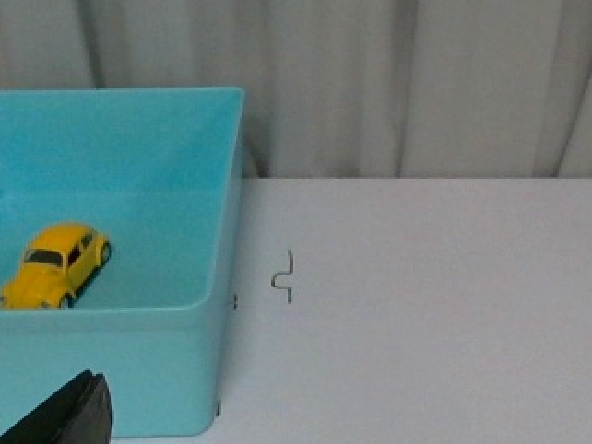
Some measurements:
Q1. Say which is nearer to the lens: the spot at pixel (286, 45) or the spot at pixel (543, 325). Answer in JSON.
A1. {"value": "spot at pixel (543, 325)"}

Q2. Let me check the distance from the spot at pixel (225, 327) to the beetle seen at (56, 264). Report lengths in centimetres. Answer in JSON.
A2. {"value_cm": 12.1}

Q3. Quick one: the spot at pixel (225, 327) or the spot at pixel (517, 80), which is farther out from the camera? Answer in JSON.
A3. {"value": "spot at pixel (517, 80)"}

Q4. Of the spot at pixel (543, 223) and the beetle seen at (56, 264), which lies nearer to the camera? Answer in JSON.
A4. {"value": "beetle seen at (56, 264)"}

